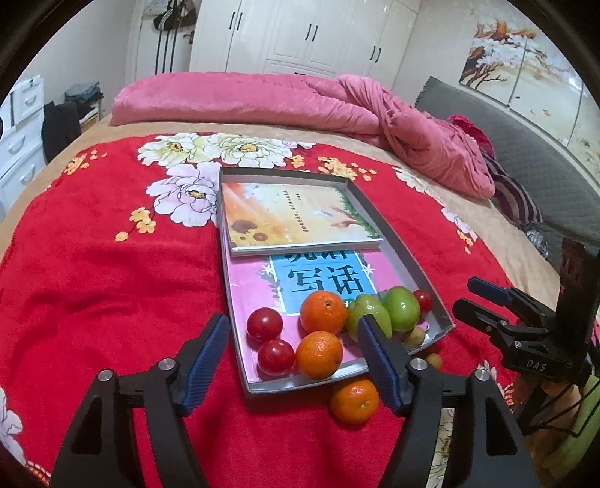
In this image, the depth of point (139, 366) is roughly 141 mm.
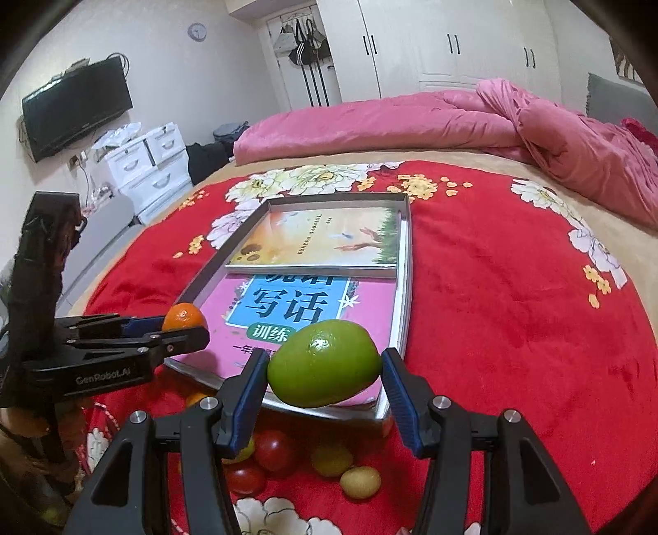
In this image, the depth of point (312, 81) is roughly 2403 mm.
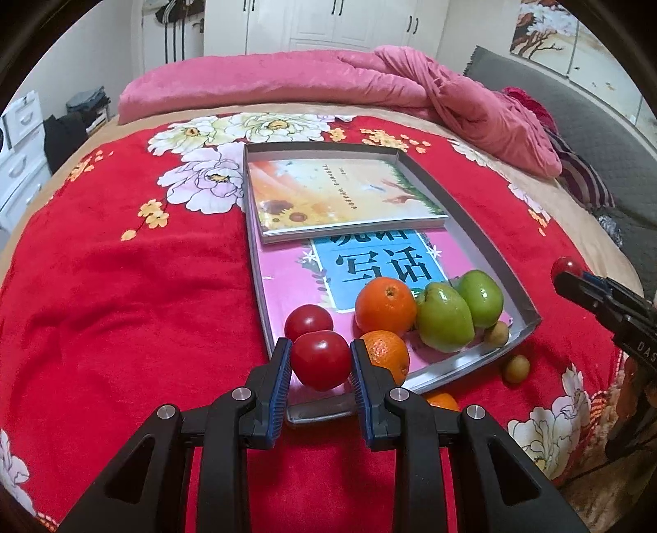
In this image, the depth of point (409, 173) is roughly 316 mm.
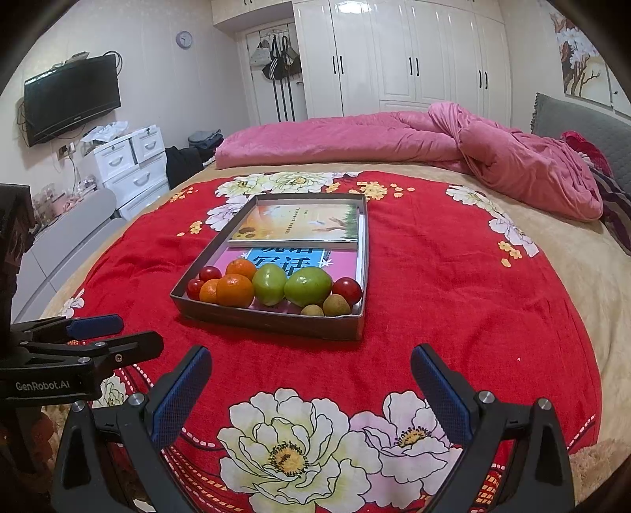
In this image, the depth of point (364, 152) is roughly 707 mm.
